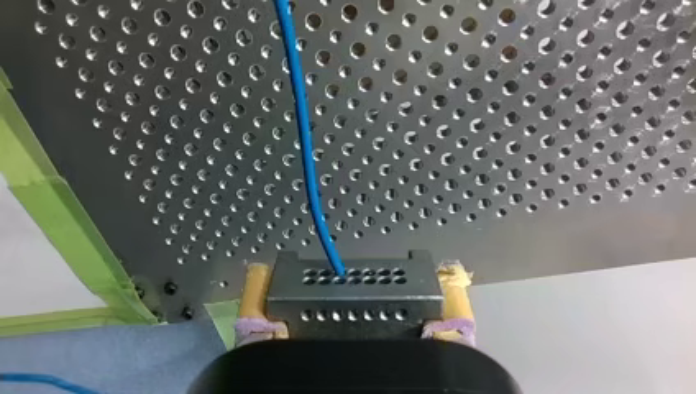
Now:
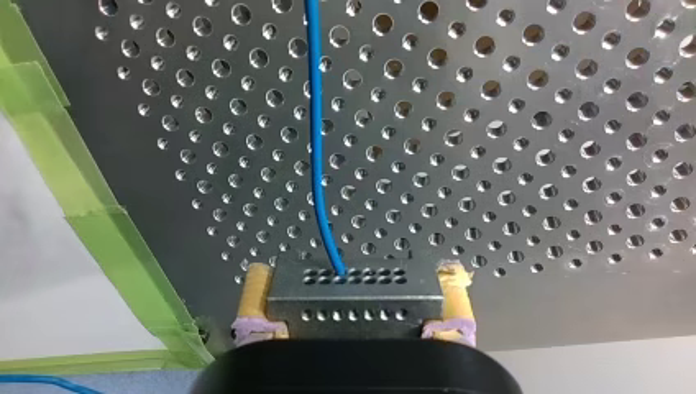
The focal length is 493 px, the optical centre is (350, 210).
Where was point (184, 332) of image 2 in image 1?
[122, 289]
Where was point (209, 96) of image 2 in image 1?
[138, 82]
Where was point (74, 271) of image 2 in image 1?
[18, 237]
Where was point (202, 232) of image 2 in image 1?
[136, 199]
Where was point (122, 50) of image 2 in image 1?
[60, 43]
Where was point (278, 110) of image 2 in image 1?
[198, 96]
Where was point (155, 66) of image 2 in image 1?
[89, 57]
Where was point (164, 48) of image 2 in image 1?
[99, 43]
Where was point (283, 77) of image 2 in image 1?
[201, 69]
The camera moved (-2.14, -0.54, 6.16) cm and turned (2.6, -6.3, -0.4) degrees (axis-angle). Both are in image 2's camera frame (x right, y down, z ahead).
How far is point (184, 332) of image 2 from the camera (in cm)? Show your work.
In image 1: (122, 289)
Lens distortion: small
With the camera's turn undone = (122, 289) rotated by (-2.6, 6.3, 0.4) degrees = (183, 307)
Parallax in y = 307 - 332 = -25 px
Pixels from centre = 307 - 210 = 97 px
Depth = (focal length * move down - pixels from centre * move ahead) / parallax = (493 * (-0.54) - 97 * 6.16) / (-25) = (-266.22 - 597.52) / (-25) = -863.74 / (-25) = 34.5 cm
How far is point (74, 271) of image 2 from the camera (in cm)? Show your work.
In image 1: (18, 237)
Lens distortion: small
With the camera's turn undone = (18, 237) rotated by (-2.6, 6.3, 0.4) degrees = (90, 255)
Parallax in x = 90 - 74 = 16 px
Pixels from centre = 90 - 350 = -260 px
Depth = (focal length * move right - pixels from centre * move ahead) / parallax = (493 * (-2.14) - (-260) * 6.16) / 16 = (-1055.02 - (-1601.6)) / 16 = 546.58 / 16 = 34.2 cm
